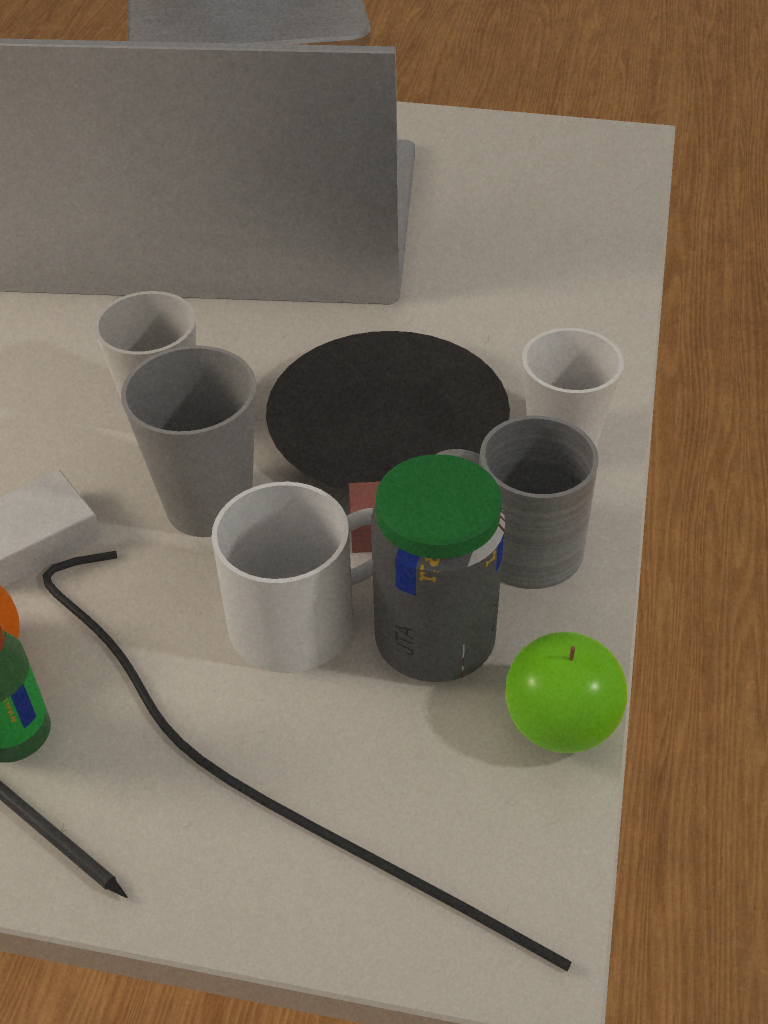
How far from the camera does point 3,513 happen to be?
31.80 inches

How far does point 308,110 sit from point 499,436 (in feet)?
0.906

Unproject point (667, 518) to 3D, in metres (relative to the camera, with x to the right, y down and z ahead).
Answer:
(0.464, 0.011, 2.009)

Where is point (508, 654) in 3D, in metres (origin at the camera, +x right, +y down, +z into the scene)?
(0.076, 0.088, 0.754)

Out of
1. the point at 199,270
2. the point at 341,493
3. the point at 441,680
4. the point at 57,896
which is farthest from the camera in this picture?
the point at 199,270

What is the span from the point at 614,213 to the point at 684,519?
3.313ft

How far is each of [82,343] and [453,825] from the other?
0.504 metres

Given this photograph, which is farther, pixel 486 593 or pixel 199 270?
pixel 199 270

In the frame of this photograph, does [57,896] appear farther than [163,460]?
No

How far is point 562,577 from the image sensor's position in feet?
2.586

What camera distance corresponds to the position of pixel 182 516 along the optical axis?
2.654ft

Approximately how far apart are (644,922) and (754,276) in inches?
55.38

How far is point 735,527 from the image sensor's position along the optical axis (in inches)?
78.46

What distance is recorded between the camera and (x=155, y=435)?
2.439ft

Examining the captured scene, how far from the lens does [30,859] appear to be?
0.665 metres

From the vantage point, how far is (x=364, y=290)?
0.982m

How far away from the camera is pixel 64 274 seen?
3.255ft
